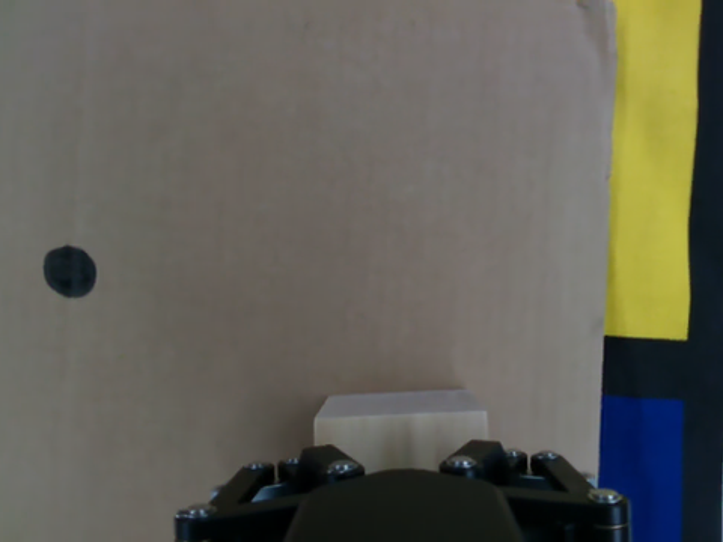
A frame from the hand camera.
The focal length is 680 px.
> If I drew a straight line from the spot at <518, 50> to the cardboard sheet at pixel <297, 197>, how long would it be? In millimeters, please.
About 118 mm.
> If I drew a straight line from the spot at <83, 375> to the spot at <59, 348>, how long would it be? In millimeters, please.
About 15 mm.
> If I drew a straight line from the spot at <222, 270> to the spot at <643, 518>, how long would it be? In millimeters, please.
About 215 mm.
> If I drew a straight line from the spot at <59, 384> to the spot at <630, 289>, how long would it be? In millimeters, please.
About 249 mm.
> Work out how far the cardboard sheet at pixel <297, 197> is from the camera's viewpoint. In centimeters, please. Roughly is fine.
Its depth is about 30 cm.
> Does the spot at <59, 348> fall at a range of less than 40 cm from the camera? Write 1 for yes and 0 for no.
1
